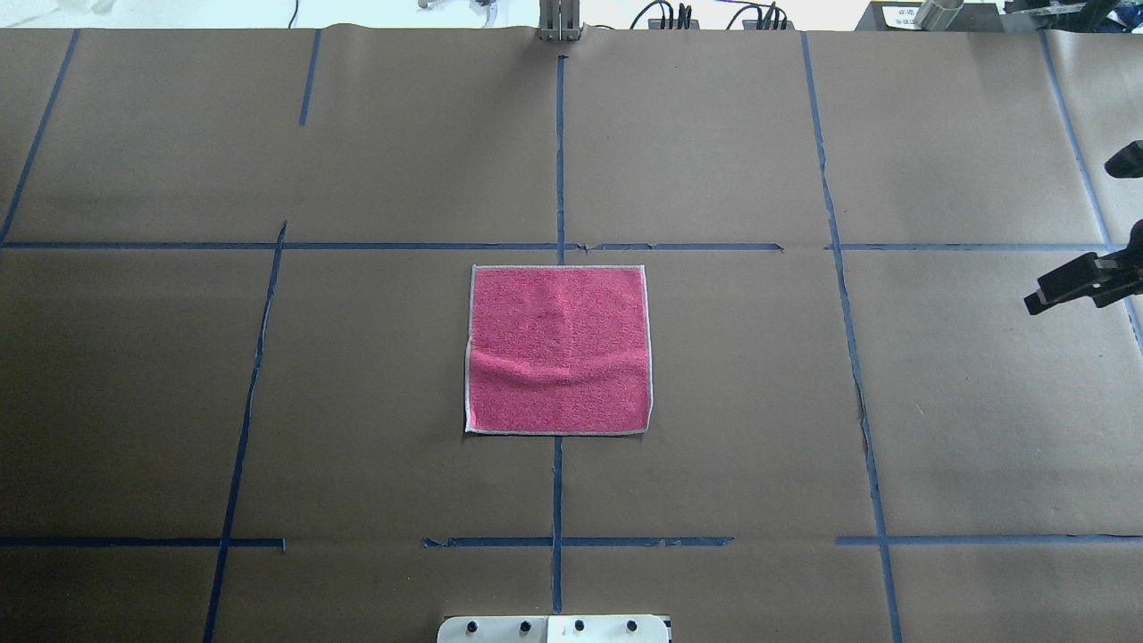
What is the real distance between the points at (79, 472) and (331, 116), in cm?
59.3
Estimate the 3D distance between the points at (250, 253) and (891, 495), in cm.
92.1
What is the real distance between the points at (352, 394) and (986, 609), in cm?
81.6
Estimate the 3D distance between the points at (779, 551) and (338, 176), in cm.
79.8
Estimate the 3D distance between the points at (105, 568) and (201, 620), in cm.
13.8
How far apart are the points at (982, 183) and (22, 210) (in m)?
1.412
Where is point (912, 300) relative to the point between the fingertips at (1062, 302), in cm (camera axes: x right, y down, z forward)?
-7.0, -0.8, 17.7
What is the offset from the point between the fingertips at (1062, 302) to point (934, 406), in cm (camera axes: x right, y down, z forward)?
-6.7, 13.3, 12.9
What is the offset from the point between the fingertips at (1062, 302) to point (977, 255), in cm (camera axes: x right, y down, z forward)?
4.0, -7.3, 20.7
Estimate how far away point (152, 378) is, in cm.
82.2
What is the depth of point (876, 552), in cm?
75.7
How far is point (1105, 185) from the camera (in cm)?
94.0
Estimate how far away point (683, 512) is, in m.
0.769
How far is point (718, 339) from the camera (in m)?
0.851
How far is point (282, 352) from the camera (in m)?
0.833
